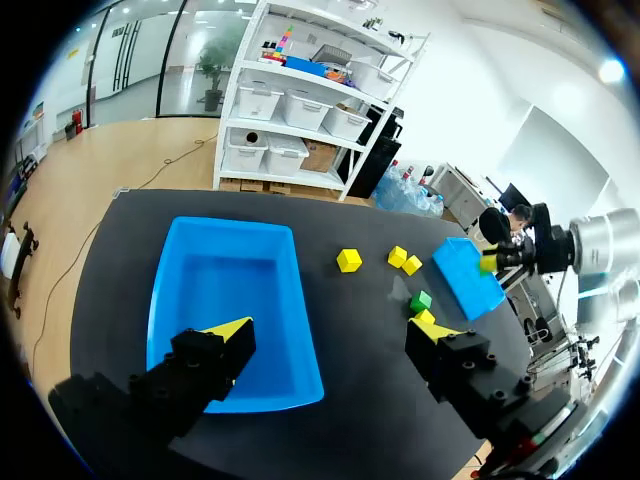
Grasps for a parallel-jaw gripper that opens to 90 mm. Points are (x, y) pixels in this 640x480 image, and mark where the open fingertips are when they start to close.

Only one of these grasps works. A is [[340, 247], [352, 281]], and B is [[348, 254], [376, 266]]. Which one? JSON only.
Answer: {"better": "A", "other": "slips"}

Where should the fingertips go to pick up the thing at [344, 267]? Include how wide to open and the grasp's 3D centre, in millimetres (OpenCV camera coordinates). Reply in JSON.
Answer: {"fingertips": [[333, 253], [360, 273]], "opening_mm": 61, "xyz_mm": [31, 35, 383]}

